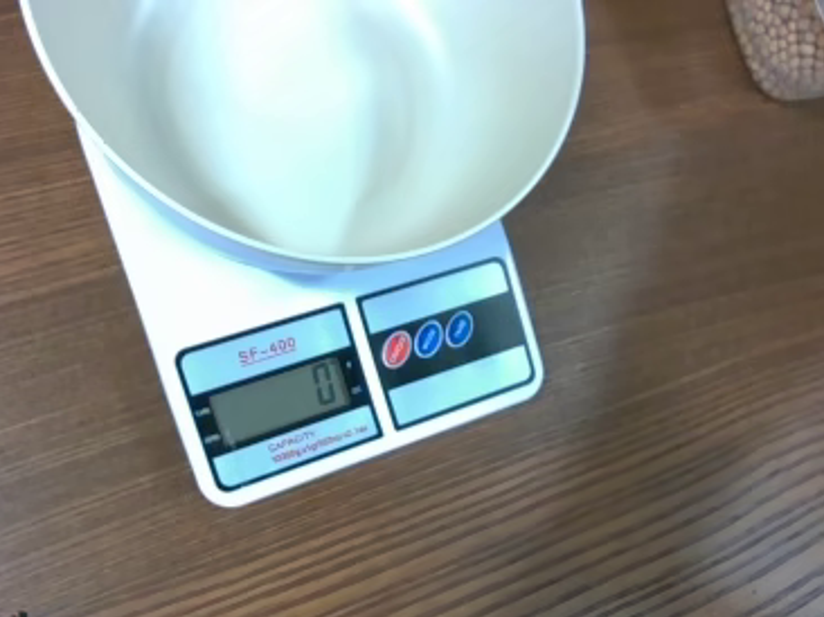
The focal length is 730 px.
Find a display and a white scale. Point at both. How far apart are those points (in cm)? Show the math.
Display: at (289, 397), depth ≈ 28.2 cm
White scale: at (325, 368), depth ≈ 28.6 cm
Difference in the image plane ≈ 1.8 cm
Depth difference = 28.6 − 28.2 = 0.4 cm
Distance = √(difference in the image plane² + depth difference²) = √(1.8² + 0.4²) = 1.8 cm
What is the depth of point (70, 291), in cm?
28.0
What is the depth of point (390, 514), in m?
0.307
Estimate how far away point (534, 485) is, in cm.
32.7
